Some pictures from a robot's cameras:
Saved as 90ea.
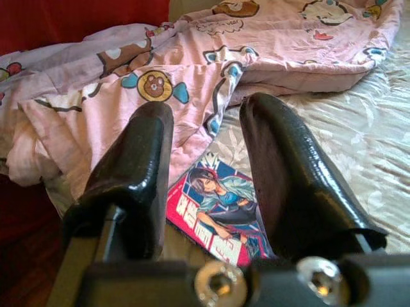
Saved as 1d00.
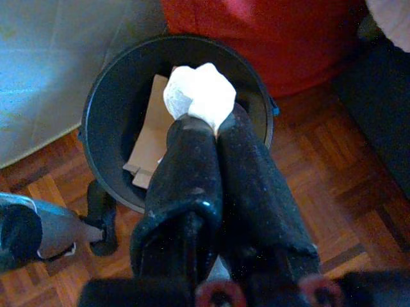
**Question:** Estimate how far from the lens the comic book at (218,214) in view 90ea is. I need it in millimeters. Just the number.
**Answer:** 403

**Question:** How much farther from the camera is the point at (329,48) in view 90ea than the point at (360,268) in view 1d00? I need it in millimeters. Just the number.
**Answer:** 146

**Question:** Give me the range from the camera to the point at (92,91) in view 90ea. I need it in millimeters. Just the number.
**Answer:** 529

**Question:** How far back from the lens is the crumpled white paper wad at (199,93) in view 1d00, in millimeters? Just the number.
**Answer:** 81

